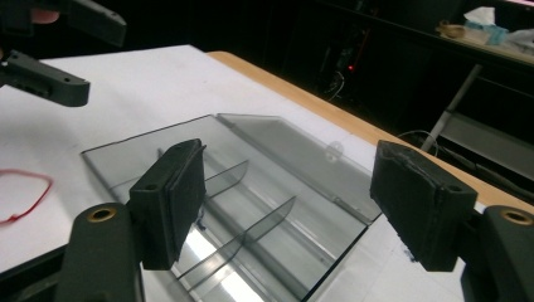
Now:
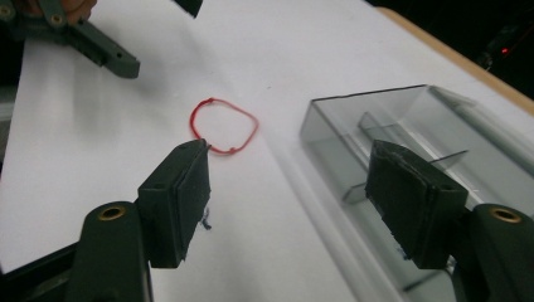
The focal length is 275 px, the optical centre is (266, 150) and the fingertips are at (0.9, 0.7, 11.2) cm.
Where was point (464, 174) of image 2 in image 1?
[260, 181]
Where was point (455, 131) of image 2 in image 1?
[234, 147]
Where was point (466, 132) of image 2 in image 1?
[243, 146]
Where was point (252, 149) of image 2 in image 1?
[41, 210]
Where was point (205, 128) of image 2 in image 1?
out of view
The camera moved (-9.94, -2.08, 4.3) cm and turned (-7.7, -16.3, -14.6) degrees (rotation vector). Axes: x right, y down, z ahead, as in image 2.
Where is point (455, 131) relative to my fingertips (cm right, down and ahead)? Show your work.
In image 1: (234, 147)
Lens distortion: small
Corrected for the turn = (234, 147) rotated by (7.7, 16.3, 14.6) degrees = (319, 112)
Shift in x = 319 − 455 = -136 px
Pixels from centre = 319 − 266 = 53 px
Depth = (focal length × move right − pixels from centre × move ahead) ÷ shift = (275 × (-9.94) − 53 × 4.3) ÷ (-136) = (-2733.5 − 227.9) ÷ (-136) = -2961.4 ÷ (-136) = 21.8 cm
Right of the camera = (x − centre x) × depth ÷ focal length = (455 − 266) × 21.8 ÷ 275 = 15.0 cm
Down from the camera = (y − centre y) × depth ÷ focal length = (131 − 150) × 21.8 ÷ 275 = -1.5 cm
Offset = (right, down, depth) − fingertips = (15.0, -1.5, 21.8) − (0.9, 0.7, 11.2) = (14.1, -2.2, 10.6) cm
Between the fingers? no
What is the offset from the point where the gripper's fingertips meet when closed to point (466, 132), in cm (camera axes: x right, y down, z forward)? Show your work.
In image 1: (243, 146)
Lens distortion: small
Corrected for the turn = (243, 146) rotated by (7.7, 16.3, 14.6) degrees = (328, 113)
Shift in x = 328 − 466 = -138 px
Pixels from centre = 328 − 266 = 62 px
Depth = (focal length × move right − pixels from centre × move ahead) ÷ shift = (275 × (-9.94) − 62 × 4.3) ÷ (-138) = (-2733.5 − 266.6) ÷ (-138) = -3000.1 ÷ (-138) = 21.7 cm
Right of the camera ≈ 16.0 cm
Down from the camera ≈ -1.4 cm
Offset = (right, down, depth) − fingertips = (16.0, -1.4, 21.7) − (0.9, 0.7, 11.2) = (15.1, -2.1, 10.5) cm
Between the fingers? no
